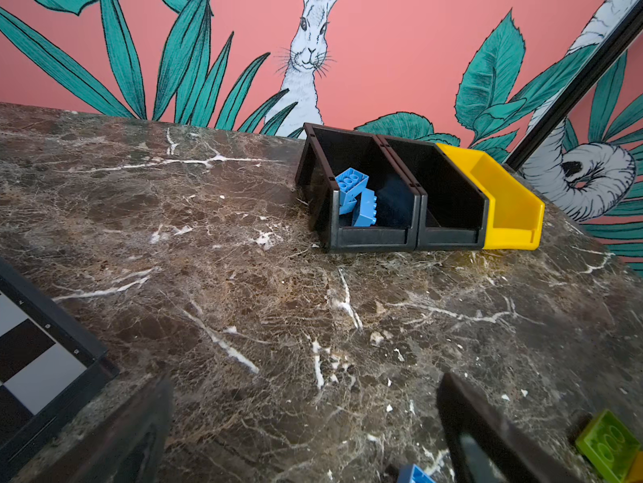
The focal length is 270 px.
1. After turning the picture upside down, would the lime green studded plastic brick at 608,445 end up nearer the top edge than the blue lego at 364,213?
(A) yes
(B) no
(A) yes
2. Measuring x from the photo's centre, increasing to the right, is the checkerboard at 3,361's horizontal error positive or negative?
(A) negative
(B) positive
(A) negative
3. Sweeping your gaze up the frame from its lower edge, which would you notice first, the blue lego at 364,213 or the lime green studded plastic brick at 608,445?
(A) the lime green studded plastic brick
(B) the blue lego
(A) the lime green studded plastic brick
4. Which sideways direction, left or right, would bring the gripper nearer to the lime green studded plastic brick at 608,445 as the camera sees it?
(A) left
(B) right
(B) right
5. Would the centre of the photo get closer to the lime green studded plastic brick at 608,445 if the lime green studded plastic brick at 608,445 were nudged slightly rightward?
(A) no
(B) yes
(A) no
